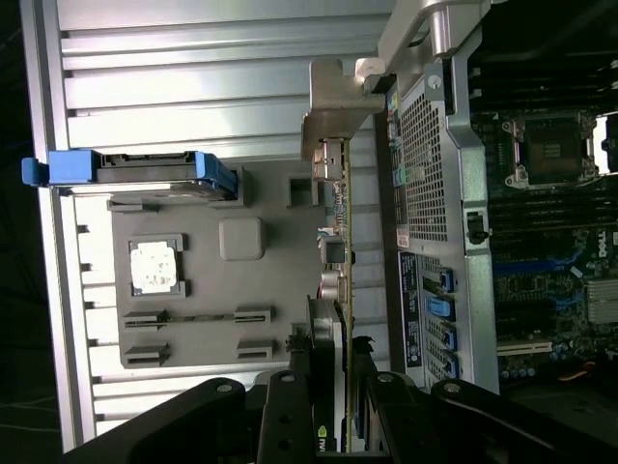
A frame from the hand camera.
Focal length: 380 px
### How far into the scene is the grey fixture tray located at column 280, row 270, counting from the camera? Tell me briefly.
That's 0.395 meters.

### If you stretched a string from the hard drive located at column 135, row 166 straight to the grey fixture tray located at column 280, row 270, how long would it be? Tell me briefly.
Roughly 0.193 meters.

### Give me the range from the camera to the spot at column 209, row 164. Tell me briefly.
The spot at column 209, row 164 sits about 0.237 meters away.

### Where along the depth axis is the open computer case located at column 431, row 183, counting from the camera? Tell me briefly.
That's 0.281 meters.

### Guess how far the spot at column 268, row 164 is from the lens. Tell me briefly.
Maybe 0.393 meters.

